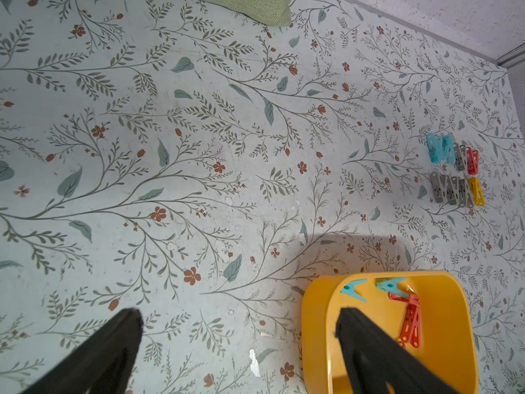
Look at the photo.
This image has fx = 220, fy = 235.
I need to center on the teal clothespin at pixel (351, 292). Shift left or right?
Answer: Right, as far as I can tell.
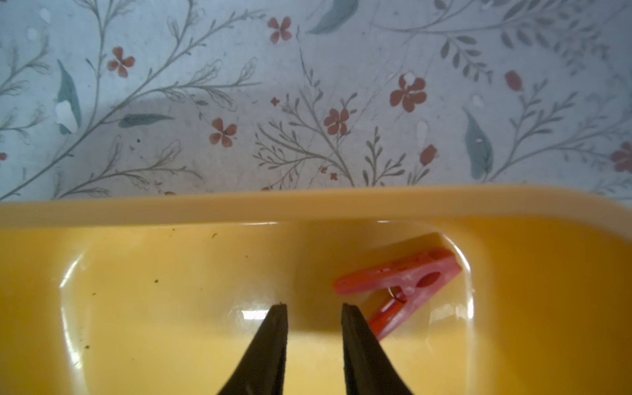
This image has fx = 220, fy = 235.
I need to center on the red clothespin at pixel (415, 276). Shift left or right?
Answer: Right, as far as I can tell.
